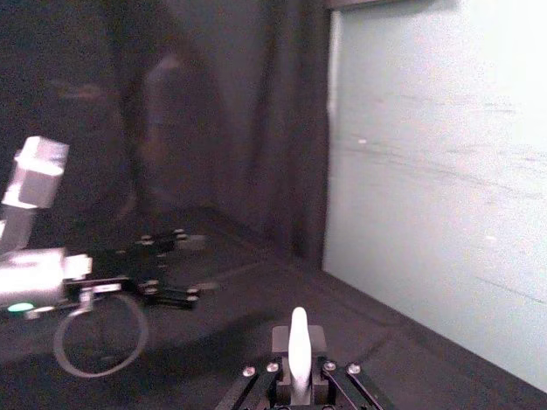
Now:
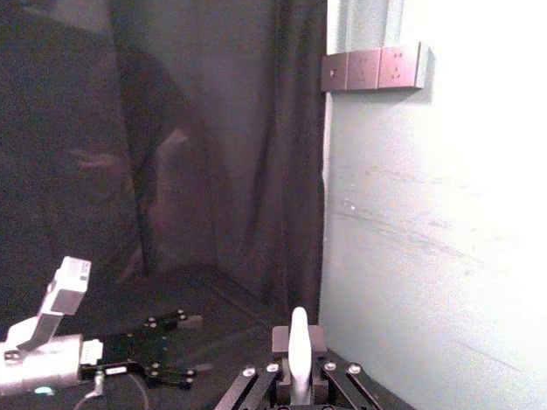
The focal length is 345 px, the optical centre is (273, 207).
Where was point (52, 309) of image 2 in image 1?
[20, 198]
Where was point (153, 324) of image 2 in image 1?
[148, 242]
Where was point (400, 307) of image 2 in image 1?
[413, 244]
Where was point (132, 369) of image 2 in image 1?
[125, 286]
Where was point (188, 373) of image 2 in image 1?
[190, 291]
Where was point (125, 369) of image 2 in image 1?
[117, 287]
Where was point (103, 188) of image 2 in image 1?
[88, 116]
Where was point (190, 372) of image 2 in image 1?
[193, 291]
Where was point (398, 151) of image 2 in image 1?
[416, 71]
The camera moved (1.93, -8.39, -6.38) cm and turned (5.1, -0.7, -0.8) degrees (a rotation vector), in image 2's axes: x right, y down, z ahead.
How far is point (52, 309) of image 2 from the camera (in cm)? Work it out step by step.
Match in image 1: (20, 198)
Lens distortion: small
With the camera's turn undone = (20, 198) rotated by (-5.1, 0.7, 0.8) degrees = (26, 225)
Parallax in y = 225 - 309 = -84 px
Pixels from centre = 225 - 207 = 18 px
Depth = (focal length · move down - pixels from centre · move ahead) / parallax = (345 · (-8.39) - 18 · (-6.38)) / (-84) = (-2894.55 - (-114.84)) / (-84) = -2779.71 / (-84) = 33.1 cm
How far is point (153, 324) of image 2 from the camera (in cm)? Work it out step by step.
Match in image 1: (148, 242)
Lens distortion: small
With the camera's turn undone = (148, 242) rotated by (-5.1, 0.7, 0.8) degrees = (150, 271)
Parallax in y = 271 - 324 = -53 px
Pixels from centre = 271 - 207 = 64 px
Depth = (focal length · move down - pixels from centre · move ahead) / parallax = (345 · (-8.39) - 64 · (-6.38)) / (-53) = (-2894.55 - (-408.32)) / (-53) = -2486.23 / (-53) = 46.9 cm
